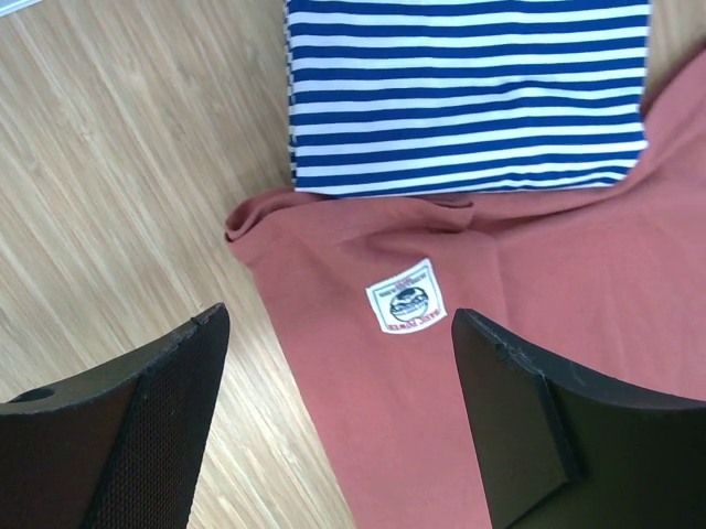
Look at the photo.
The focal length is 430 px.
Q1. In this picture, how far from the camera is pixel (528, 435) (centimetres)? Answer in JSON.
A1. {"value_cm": 8.9}

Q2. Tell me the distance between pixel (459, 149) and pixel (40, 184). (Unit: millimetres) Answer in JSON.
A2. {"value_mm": 208}

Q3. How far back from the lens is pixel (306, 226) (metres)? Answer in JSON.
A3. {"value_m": 0.221}

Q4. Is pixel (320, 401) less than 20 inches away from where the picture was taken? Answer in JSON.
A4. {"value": true}

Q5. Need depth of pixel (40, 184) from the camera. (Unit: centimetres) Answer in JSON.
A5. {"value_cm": 21.1}

